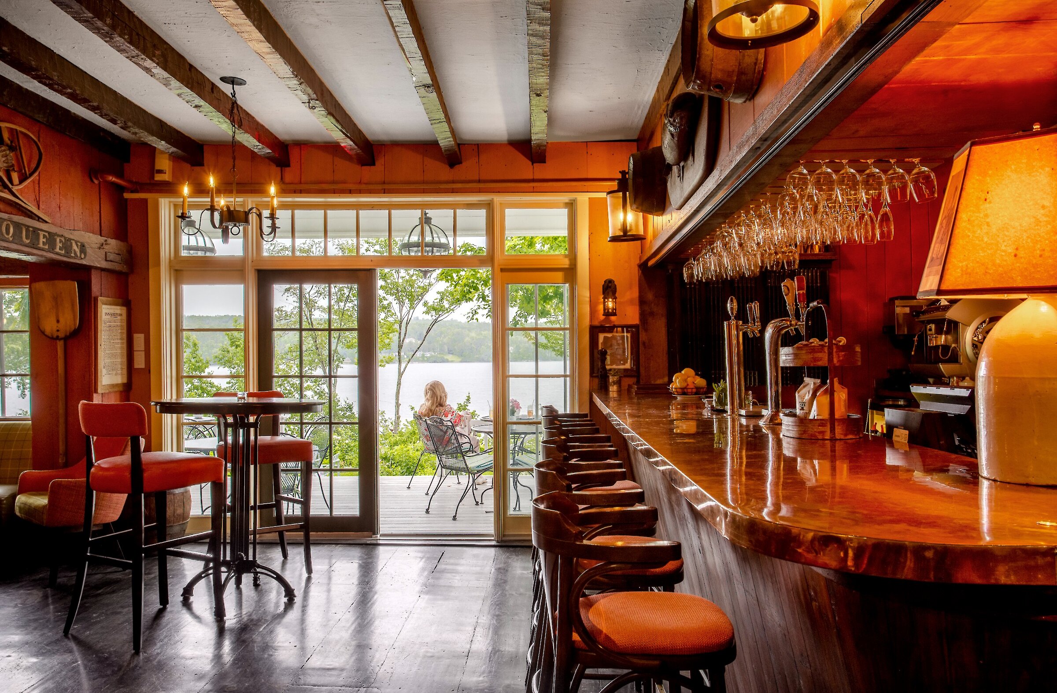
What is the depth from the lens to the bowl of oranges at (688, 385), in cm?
403.1
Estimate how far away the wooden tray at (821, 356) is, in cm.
204.1
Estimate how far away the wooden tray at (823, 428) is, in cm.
207.2
